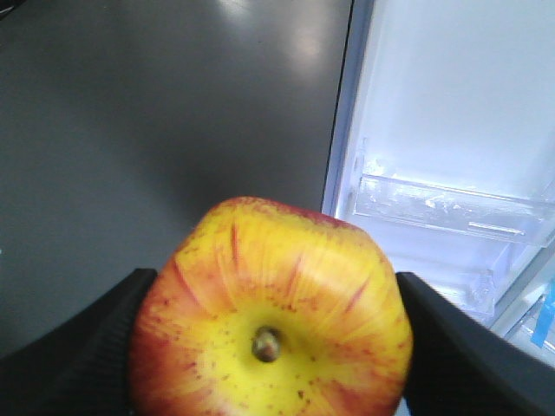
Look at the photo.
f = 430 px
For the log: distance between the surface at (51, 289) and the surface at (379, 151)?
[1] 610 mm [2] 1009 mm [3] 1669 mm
[2]
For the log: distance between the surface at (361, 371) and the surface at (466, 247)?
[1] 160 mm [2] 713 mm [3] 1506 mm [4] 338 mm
[2]
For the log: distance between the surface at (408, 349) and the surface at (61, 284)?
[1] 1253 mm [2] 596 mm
[1]
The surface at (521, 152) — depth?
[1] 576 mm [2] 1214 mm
[1]
